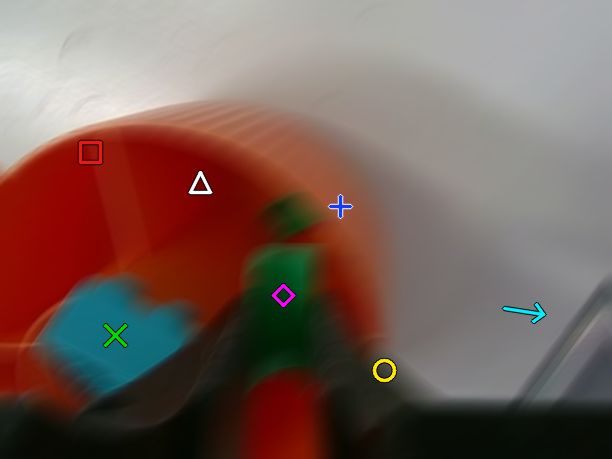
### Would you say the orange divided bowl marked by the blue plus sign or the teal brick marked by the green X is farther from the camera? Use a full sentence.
Comparing how far the orange divided bowl marked by the blue plus sign and the teal brick marked by the green X are from the camera, the farther is the orange divided bowl.

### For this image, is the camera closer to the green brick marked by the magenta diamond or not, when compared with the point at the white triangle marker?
Yes

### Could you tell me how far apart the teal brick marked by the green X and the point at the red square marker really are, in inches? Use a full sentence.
Taking depth into account, the teal brick marked by the green X and the point at the red square marker are 3.6 in apart.

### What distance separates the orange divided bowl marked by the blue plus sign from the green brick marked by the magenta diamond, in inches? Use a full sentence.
A straight line from the orange divided bowl marked by the blue plus sign to the green brick marked by the magenta diamond would be 1.9 in long.

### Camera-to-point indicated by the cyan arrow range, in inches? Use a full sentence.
The z-distance from the camera to the point indicated by the cyan arrow is 9.7 in.

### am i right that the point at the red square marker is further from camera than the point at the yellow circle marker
Yes

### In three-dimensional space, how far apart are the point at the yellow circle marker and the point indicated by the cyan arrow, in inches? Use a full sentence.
The direct distance between the point at the yellow circle marker and the point indicated by the cyan arrow works out to 7.2 in.

